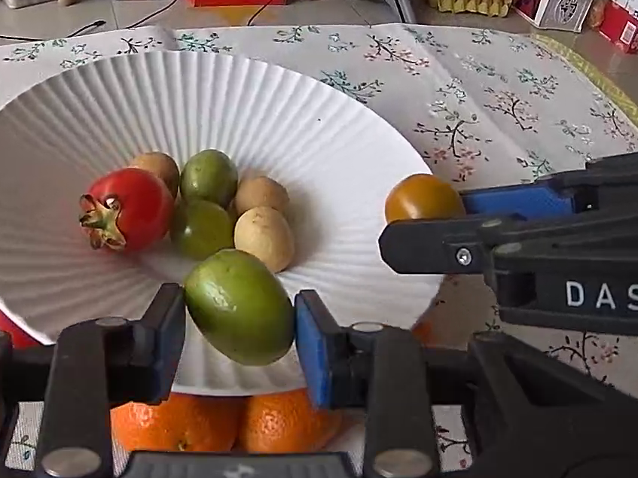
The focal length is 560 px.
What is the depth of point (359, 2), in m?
1.352
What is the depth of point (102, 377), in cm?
8.3
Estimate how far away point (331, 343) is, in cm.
10.9
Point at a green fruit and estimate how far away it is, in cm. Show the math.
Pixel: (239, 317)
Edges: (207, 258), (277, 361)
Span in the image = sqrt((277 - 207)^2 + (361 - 258)^2) = 125 px
Physical span ≈ 3.4 cm
Depth = focal length * physical span / span in the image = 560 * 3.4 / 125 = 15.2 cm
